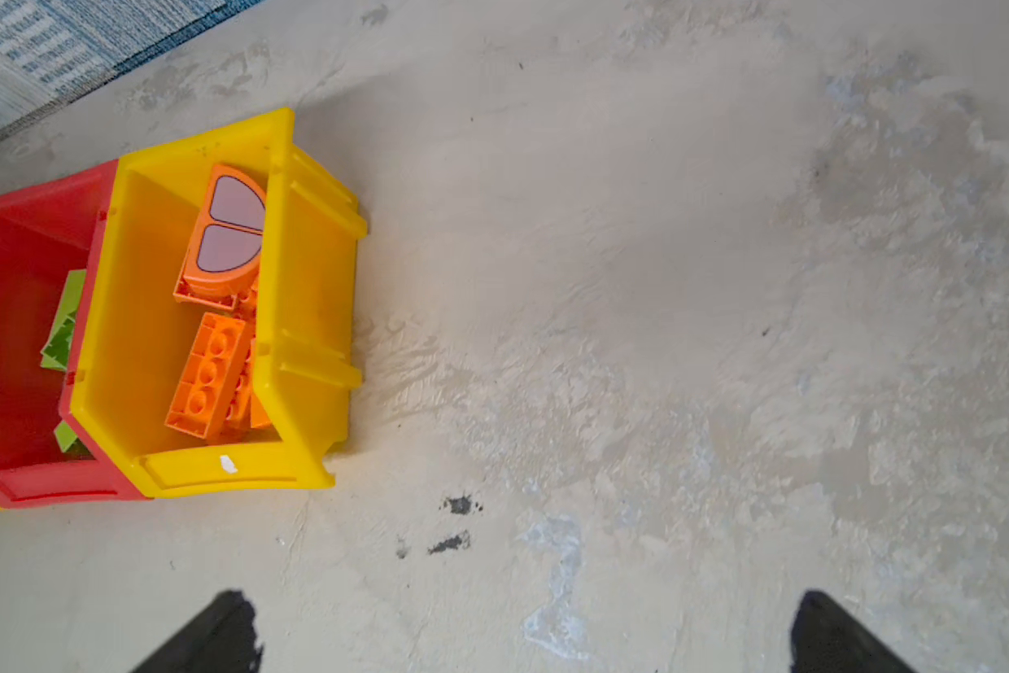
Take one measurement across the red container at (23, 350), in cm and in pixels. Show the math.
Real size ≈ 18.2 cm
Opposite edges: (10, 192), (36, 505)
Apparent size = sqrt((36 - 10)^2 + (505 - 192)^2) = 314 px
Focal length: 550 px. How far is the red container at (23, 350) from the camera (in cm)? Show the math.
Distance from the camera = focal length * real size / apparent size = 550 * 18.2 / 314 = 31.9 cm
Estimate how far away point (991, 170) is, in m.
0.246
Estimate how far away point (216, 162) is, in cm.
30.8
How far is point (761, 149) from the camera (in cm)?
28.2
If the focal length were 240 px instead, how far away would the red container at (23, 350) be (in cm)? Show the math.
Distance from the camera = focal length * real size / apparent size = 240 * 18.2 / 314 = 13.9 cm
